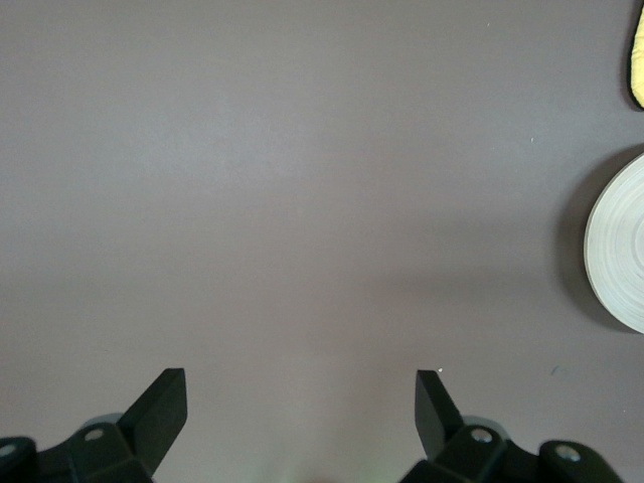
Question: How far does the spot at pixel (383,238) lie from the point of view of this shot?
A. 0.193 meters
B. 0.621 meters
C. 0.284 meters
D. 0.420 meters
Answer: B

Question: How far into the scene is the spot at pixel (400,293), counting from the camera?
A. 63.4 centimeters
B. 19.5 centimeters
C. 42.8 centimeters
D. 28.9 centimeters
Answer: A

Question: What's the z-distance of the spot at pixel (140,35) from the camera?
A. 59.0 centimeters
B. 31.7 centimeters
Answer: A

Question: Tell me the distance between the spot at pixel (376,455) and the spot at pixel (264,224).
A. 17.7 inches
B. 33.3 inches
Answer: A

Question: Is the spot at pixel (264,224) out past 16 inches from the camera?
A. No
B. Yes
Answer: B

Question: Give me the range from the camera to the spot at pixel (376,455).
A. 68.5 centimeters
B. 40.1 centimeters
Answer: A

